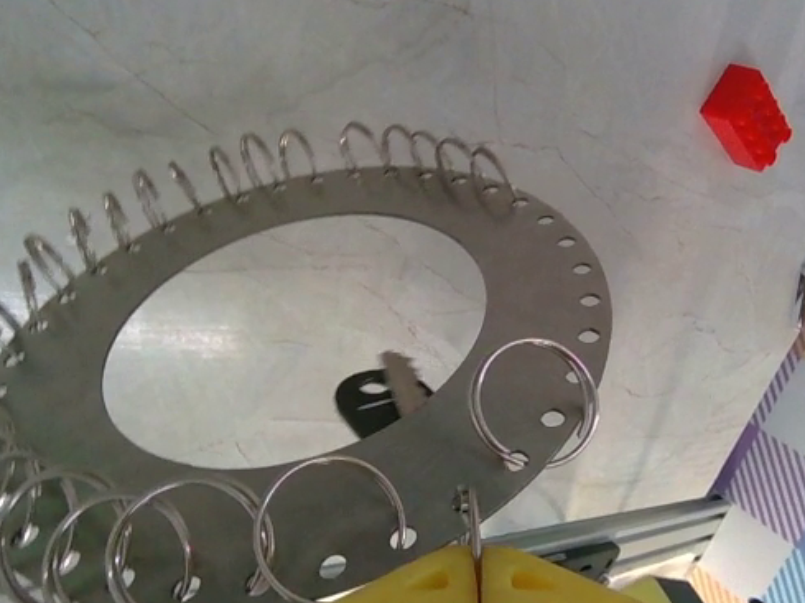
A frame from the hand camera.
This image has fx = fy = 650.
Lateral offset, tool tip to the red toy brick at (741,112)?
Close to 14.6cm right.
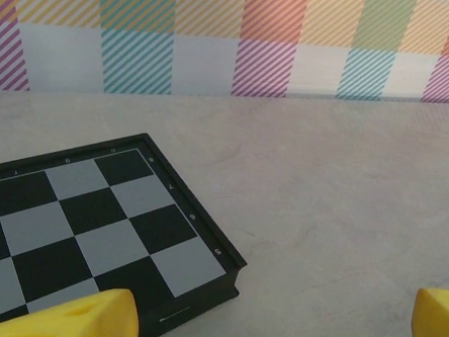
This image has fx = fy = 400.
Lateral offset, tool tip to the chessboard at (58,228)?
Close to 15.6cm left.
